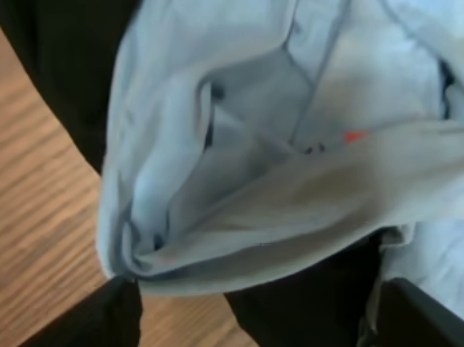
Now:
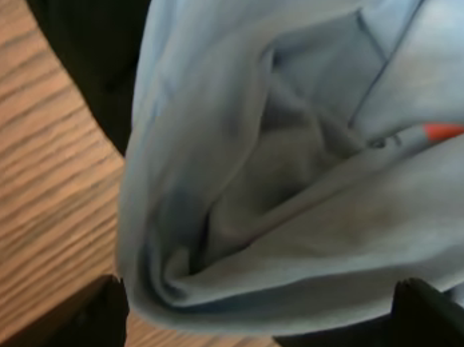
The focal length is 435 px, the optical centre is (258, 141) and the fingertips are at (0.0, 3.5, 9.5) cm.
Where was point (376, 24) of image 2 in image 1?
[302, 60]
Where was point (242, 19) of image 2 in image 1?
[187, 61]
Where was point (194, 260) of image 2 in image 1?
[158, 243]
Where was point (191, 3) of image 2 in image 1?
[148, 53]
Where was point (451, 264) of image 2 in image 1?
[348, 228]
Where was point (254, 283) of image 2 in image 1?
[202, 254]
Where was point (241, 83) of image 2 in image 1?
[186, 107]
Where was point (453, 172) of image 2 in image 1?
[351, 162]
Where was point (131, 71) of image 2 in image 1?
[104, 109]
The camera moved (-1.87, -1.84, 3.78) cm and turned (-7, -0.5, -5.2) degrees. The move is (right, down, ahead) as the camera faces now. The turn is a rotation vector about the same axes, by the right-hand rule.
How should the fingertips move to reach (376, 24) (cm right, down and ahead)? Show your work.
In image 1: (302, 60)
Lens distortion: small
With the camera's turn undone = (302, 60) rotated by (7, 0.5, 5.2) degrees = (317, 8)
Shift in x = 317 - 376 = -59 px
Pixels from centre = 317 - 258 = 59 px
Depth = (focal length × move right - pixels from centre × move ahead) / shift = (435 × (-1.87) - 59 × 3.78) / (-59) = (-813.45 - 223.02) / (-59) = -1036.47 / (-59) = 17.6 cm
Right of the camera = (x - centre x) × depth / focal length = (376 - 258) × 17.6 / 435 = 4.8 cm
Down from the camera = (y - centre y) × depth / focal length = (24 - 141) × 17.6 / 435 = -4.7 cm
Offset = (right, down, depth) - fingertips = (4.8, -4.7, 17.6) - (0.0, 3.5, 9.5) = (4.8, -8.2, 8.1) cm
Between the fingers? no
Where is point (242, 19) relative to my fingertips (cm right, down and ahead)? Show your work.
In image 1: (187, 61)
Lens distortion: small
With the camera's turn undone = (187, 61) rotated by (7, 0.5, 5.2) degrees = (199, -1)
Shift in x = 199 - 242 = -43 px
Pixels from centre = 199 - 258 = -59 px
Depth = (focal length × move right - pixels from centre × move ahead) / shift = (435 × (-1.87) - (-59) × 3.78) / (-43) = (-813.45 - (-223.02)) / (-43) = -590.43 / (-43) = 13.7 cm
Right of the camera = (x - centre x) × depth / focal length = (242 - 258) × 13.7 / 435 = -0.5 cm
Down from the camera = (y - centre y) × depth / focal length = (19 - 141) × 13.7 / 435 = -3.8 cm
Offset = (right, down, depth) - fingertips = (-0.5, -3.8, 13.7) - (0.0, 3.5, 9.5) = (-0.5, -7.3, 4.2) cm
Between the fingers? no
